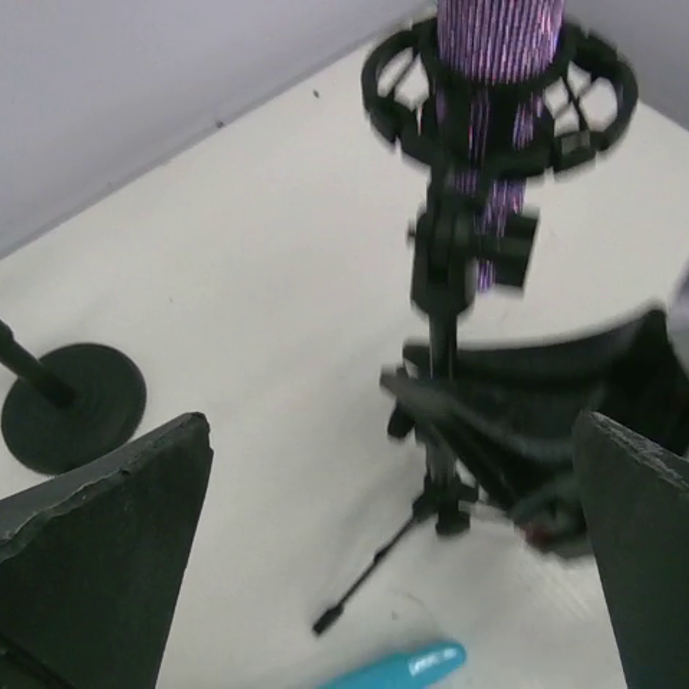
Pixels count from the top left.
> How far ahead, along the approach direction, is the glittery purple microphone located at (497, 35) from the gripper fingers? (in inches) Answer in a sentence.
For the fingertips to be even with the glittery purple microphone located at (497, 35), the arm must advance 3.6 inches.
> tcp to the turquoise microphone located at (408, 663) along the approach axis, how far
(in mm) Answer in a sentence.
In the gripper's forward direction, the gap from the tips to the turquoise microphone located at (408, 663) measures 10 millimetres.
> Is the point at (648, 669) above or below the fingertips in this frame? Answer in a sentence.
In the frame, the point at (648, 669) is below the fingertips.
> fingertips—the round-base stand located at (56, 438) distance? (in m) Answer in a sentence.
The straight-line distance between the gripper tips and the round-base stand located at (56, 438) is 0.404 metres.
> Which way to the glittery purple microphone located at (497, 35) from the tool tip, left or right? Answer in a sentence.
To bring the tool in line with the glittery purple microphone located at (497, 35), nudge it right.
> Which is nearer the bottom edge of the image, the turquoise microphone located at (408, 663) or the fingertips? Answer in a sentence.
The turquoise microphone located at (408, 663) is closer to the bottom edge than the fingertips.
